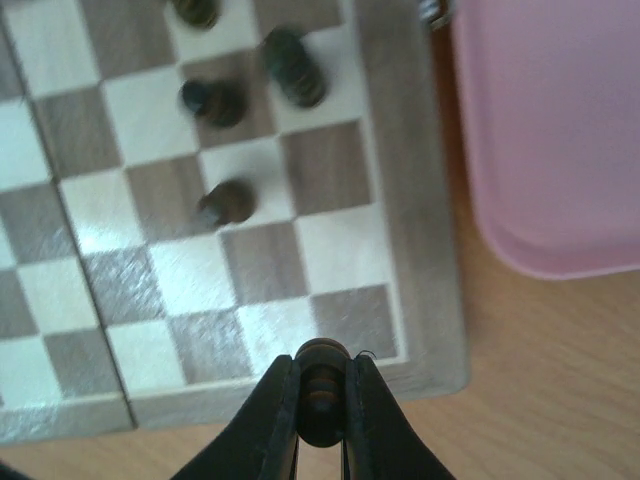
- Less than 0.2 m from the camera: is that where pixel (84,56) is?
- Yes.
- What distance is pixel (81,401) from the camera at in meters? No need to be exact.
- Somewhere near 0.17 m.
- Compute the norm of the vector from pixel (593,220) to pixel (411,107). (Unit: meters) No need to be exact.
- Roughly 0.09 m.
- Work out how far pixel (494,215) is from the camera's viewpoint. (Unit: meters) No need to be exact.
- That's 0.16 m.
